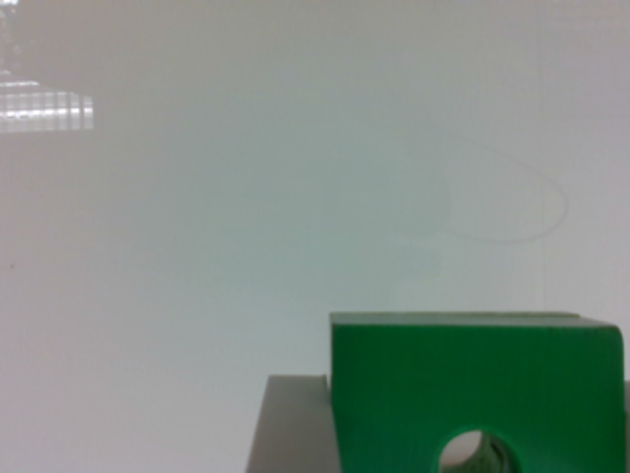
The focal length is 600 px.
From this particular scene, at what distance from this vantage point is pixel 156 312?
379 millimetres

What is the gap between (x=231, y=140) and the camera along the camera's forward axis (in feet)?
1.235

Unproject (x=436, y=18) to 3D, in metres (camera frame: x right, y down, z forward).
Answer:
(0.074, -0.133, 0.375)

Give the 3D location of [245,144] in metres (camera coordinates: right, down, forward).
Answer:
(-0.044, -0.056, 0.376)

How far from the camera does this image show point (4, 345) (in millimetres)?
381

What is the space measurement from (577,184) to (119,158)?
28.2cm

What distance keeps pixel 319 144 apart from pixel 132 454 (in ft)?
0.736

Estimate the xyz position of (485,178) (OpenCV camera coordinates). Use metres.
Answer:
(0.104, -0.035, 0.371)

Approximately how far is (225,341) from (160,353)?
0.136 ft

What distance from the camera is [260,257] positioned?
37.6 centimetres

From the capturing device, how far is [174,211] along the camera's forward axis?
378 millimetres

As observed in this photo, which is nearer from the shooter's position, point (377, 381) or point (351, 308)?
point (377, 381)

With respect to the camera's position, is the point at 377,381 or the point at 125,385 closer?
the point at 377,381

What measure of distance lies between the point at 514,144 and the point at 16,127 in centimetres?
30.8

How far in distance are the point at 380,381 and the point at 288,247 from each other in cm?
27.1

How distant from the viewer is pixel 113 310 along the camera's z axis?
379 mm

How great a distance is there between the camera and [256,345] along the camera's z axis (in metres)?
0.376

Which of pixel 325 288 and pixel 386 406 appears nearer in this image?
pixel 386 406

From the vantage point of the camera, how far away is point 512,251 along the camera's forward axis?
36.7 cm

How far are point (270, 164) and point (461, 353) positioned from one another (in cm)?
28.2

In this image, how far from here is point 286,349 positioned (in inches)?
14.74
